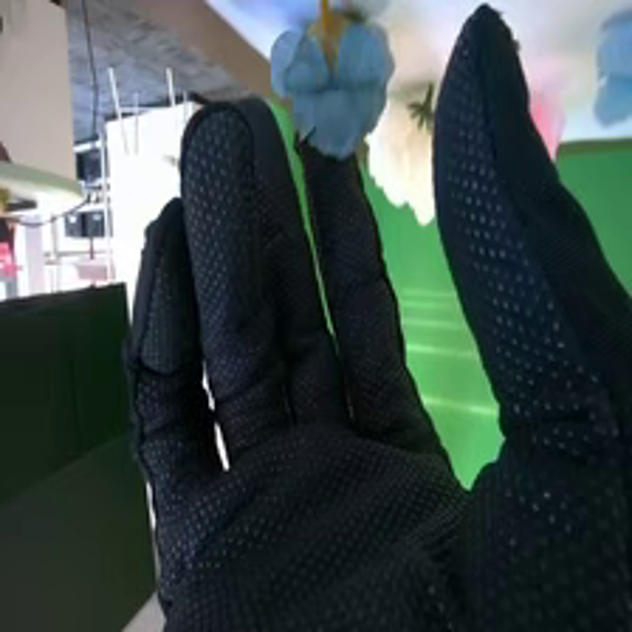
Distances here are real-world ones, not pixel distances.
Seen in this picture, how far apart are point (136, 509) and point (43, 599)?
13.8cm

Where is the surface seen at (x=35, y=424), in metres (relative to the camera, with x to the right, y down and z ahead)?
(-0.414, 0.091, 0.462)

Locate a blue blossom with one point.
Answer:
(334, 88)

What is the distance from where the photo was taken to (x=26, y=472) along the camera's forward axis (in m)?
0.455

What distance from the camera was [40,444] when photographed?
0.467 metres

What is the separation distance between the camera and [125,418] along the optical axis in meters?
0.559

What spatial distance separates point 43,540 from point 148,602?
0.200 metres

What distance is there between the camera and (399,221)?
76.2 centimetres

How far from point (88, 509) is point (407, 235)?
2.280 ft

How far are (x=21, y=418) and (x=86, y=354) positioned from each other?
0.298 ft

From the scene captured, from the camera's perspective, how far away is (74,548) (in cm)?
50.1

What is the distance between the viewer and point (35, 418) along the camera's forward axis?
0.462m

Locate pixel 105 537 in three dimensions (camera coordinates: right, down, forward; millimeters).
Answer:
(-363, 214, 537)

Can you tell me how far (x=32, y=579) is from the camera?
18.07 inches

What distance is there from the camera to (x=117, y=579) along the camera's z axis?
1.817 feet
